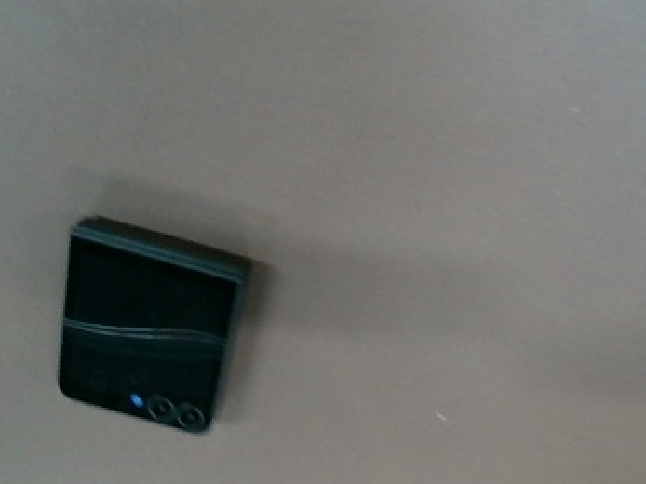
Using depth, how far is the spot at (570, 134) from the spot at (605, 73)? Use a full sentence.
The 3D distance between the spot at (570, 134) and the spot at (605, 73) comes to 2.5 cm.
Estimate the camera's range to the spot at (179, 265). Use a full sentence.
The camera depth at the spot at (179, 265) is 29.6 cm.
farther from camera: the spot at (157, 196) or the spot at (66, 434)? Use a full sentence.
From the camera's viewpoint, the farther of the spot at (157, 196) and the spot at (66, 434) is the spot at (66, 434).
Tell me the distance from the viewpoint to the spot at (605, 73). Use a full sentence.
From the lens, the spot at (605, 73) is about 26.0 cm away.
distance camera the spot at (570, 134)
Use a full sentence.
In this image, the depth of the spot at (570, 134) is roughly 26.8 cm.
From where this photo was taken, how far away is the spot at (605, 401)? Use a full sentence.
In this image, the depth of the spot at (605, 401) is roughly 30.0 cm.
how far the spot at (157, 196) from the spot at (496, 45)
Use a full sentence.
distance from the spot at (157, 196) to the spot at (496, 45) is roughly 14.7 cm
